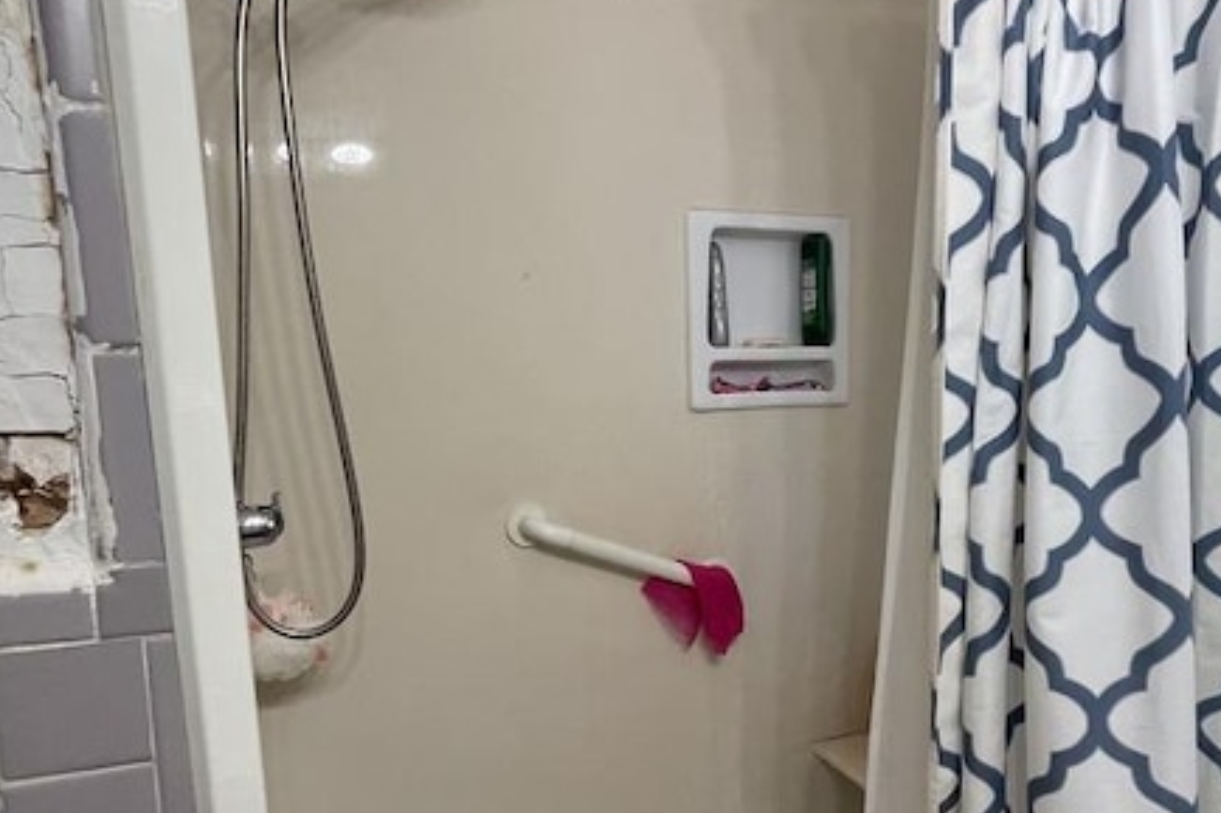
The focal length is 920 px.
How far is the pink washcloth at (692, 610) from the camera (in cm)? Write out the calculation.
Edge pixels: (643, 598), (743, 598)
Actual size ≈ 17.8 cm
Apparent size = 743 - 643 = 100 px
Depth = focal length × actual size / apparent size = 920 × 17.8 / 100 = 163.8 cm
